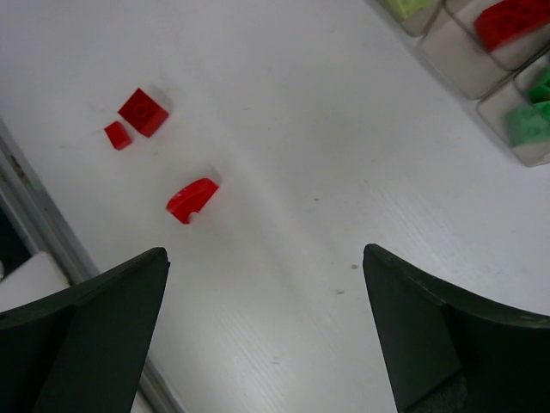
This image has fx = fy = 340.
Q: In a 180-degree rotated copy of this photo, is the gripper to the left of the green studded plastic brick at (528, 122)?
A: no
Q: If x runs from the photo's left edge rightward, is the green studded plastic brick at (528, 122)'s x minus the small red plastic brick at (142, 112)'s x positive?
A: yes
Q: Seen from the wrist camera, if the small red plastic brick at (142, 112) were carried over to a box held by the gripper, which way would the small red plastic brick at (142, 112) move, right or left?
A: right
